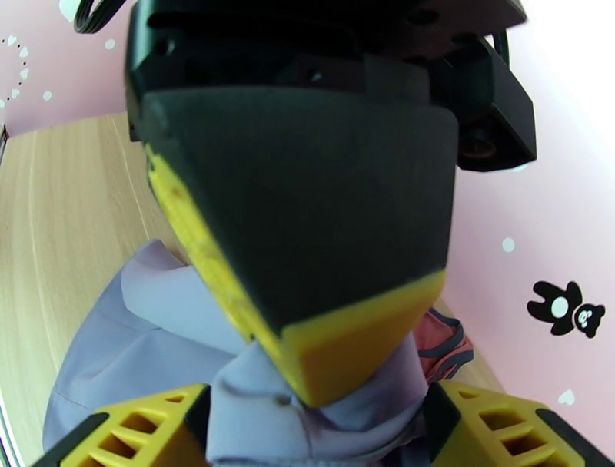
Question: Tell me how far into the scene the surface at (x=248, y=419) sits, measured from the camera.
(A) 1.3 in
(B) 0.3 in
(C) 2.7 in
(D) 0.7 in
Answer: C

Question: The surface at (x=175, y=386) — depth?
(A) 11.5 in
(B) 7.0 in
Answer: A

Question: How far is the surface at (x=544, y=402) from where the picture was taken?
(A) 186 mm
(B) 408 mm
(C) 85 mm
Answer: B

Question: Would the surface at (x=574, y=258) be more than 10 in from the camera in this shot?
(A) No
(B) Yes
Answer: B

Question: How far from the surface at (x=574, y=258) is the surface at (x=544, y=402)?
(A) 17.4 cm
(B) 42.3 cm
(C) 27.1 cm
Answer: C

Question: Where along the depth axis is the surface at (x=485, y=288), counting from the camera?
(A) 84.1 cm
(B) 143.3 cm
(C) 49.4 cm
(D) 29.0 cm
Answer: C

